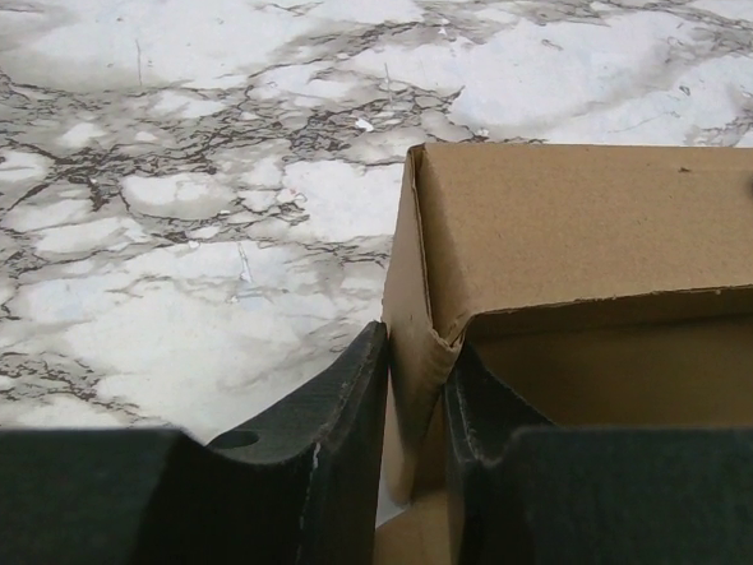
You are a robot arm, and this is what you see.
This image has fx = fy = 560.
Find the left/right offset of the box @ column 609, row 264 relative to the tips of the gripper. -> 3.8 centimeters right, more or less.
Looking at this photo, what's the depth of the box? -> Around 10.1 centimeters.
